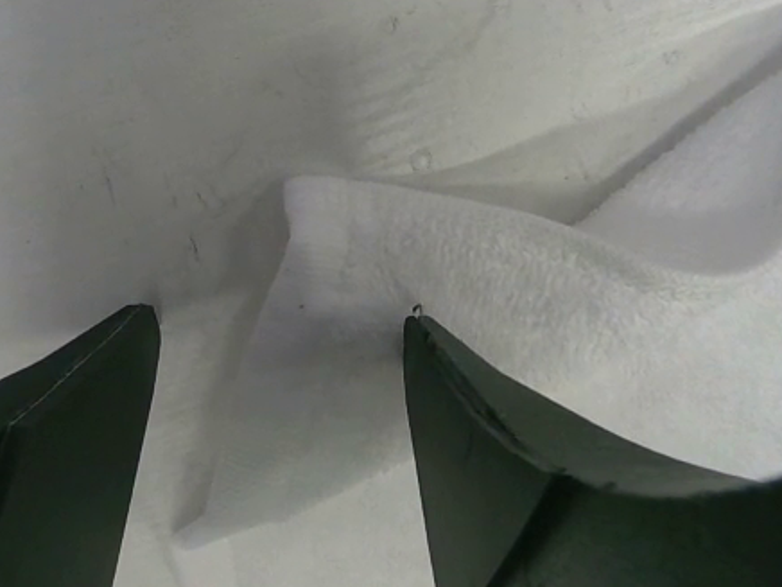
> The towel near 696,318 - right of the hand or not?
(a) No
(b) Yes
(b)
> How far is the towel near 696,318 from me, looking through this camera?
(a) 10 centimetres
(b) 18 centimetres
(c) 57 centimetres
(d) 31 centimetres
(b)
